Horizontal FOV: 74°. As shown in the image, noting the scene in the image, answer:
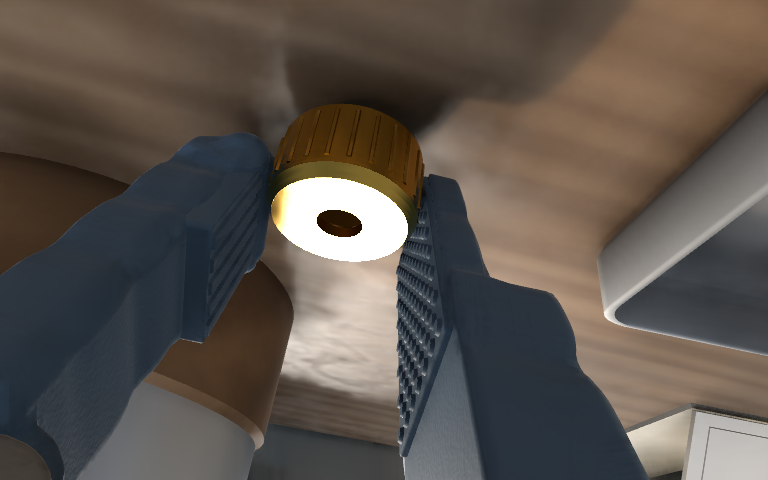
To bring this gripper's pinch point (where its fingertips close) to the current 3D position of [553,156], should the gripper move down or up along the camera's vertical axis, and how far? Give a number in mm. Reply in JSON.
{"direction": "up", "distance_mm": 18}

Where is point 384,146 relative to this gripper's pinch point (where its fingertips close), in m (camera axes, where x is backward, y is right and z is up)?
(0.026, -0.006, 0.017)

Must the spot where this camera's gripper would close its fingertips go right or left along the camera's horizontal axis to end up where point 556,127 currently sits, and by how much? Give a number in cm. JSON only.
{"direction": "right", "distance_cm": 3.8}

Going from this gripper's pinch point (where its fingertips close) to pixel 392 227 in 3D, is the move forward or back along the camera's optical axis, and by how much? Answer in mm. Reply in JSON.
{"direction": "back", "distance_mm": 20}

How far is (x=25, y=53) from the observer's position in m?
0.133

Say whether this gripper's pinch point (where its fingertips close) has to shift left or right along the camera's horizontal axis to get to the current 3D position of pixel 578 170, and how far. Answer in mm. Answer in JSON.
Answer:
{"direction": "right", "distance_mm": 48}

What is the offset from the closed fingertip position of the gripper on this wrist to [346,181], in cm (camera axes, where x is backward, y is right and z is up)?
(3.2, -1.5, 0.8)

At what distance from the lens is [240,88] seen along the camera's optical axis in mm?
134

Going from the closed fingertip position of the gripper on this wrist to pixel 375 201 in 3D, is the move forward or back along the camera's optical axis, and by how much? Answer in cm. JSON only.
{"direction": "back", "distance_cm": 2.8}

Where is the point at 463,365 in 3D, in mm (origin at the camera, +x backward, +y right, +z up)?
(-69, 11, -17)

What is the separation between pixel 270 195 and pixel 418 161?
1.47 inches

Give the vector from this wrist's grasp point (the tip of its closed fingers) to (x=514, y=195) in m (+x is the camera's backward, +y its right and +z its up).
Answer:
(-0.011, 0.033, 0.009)

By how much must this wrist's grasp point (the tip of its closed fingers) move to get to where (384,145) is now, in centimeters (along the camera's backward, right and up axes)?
(2.6, -0.6, 1.7)

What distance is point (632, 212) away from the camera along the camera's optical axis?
0.509 ft

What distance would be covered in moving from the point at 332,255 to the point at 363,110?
40 mm

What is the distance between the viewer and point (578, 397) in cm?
6.7

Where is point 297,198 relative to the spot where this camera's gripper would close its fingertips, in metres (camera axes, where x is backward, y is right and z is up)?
(0.025, -0.027, 0.005)

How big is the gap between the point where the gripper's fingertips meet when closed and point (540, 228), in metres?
0.050

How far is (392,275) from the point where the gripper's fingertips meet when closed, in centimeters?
6.2

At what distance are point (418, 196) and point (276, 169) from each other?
1.38 inches
